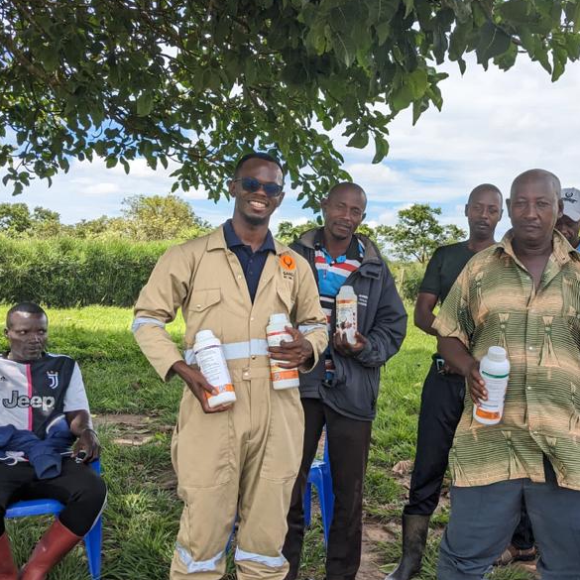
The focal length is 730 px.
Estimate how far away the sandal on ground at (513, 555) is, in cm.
455.9
